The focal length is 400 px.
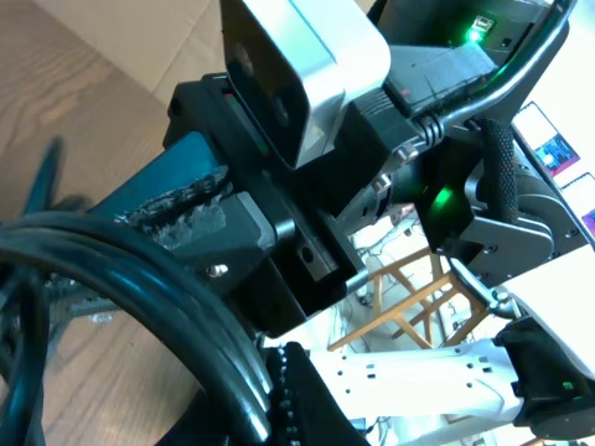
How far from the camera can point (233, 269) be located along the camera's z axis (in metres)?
0.130

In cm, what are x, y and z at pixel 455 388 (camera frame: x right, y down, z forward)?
(14.3, 15.1, 37.7)

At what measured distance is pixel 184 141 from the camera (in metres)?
0.136

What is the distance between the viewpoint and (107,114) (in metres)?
0.702

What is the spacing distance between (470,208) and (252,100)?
4.72 inches

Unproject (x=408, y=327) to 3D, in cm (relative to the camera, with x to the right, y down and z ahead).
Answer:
(54.7, 52.2, 205.5)

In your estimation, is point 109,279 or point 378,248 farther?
point 378,248

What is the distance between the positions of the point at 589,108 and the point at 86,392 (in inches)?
166.89

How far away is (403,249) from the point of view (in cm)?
301.1

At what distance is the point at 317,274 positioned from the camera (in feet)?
0.467

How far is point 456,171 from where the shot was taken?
201 mm

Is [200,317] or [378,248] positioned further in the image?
[378,248]

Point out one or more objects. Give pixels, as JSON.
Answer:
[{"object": "cables", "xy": [163, 291]}]

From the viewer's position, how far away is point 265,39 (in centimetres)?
9.7

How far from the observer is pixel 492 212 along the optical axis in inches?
7.79

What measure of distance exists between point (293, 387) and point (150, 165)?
0.293 feet

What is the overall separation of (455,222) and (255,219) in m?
0.115

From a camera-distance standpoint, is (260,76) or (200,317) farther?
(260,76)
